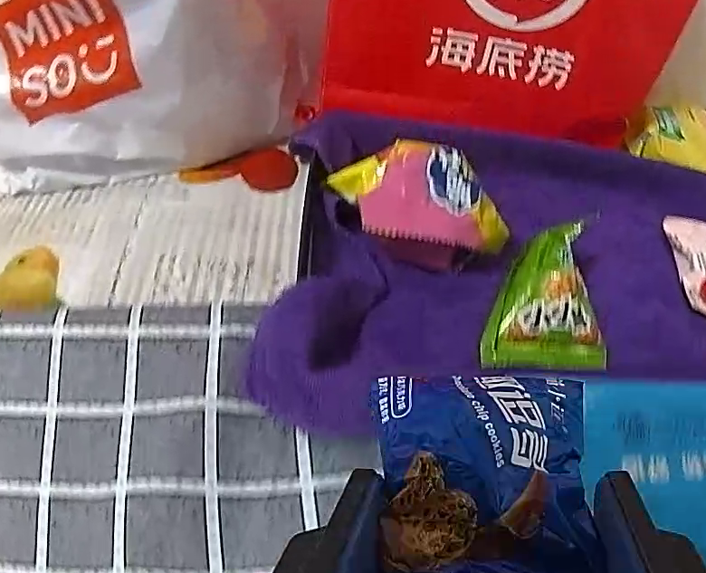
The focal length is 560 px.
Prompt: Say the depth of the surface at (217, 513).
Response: 21.7 cm

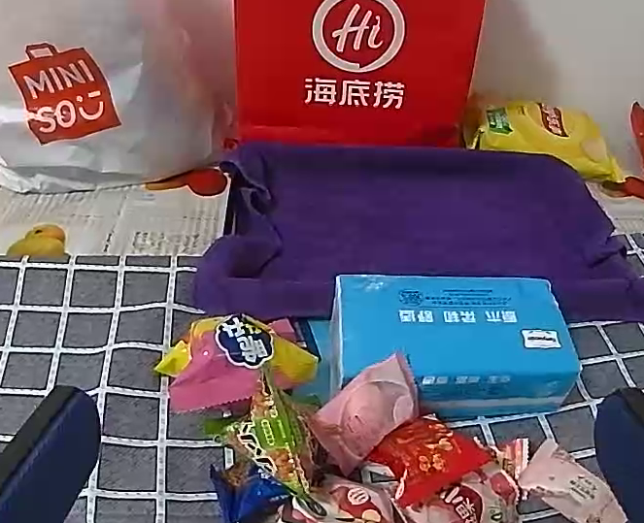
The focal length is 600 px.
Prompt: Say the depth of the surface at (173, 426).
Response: 37.0 cm

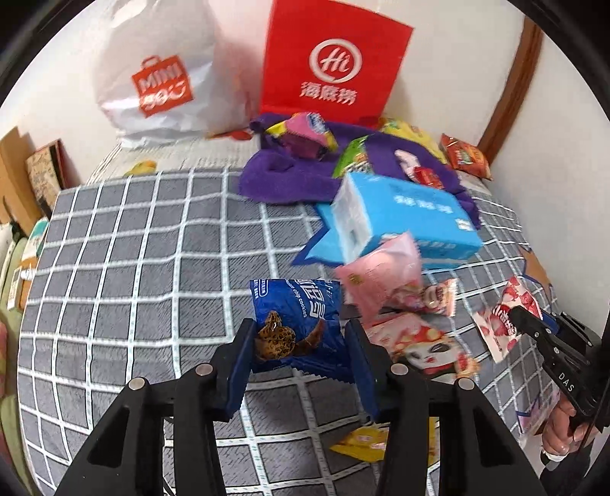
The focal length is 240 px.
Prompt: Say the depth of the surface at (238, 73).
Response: 28.5 cm

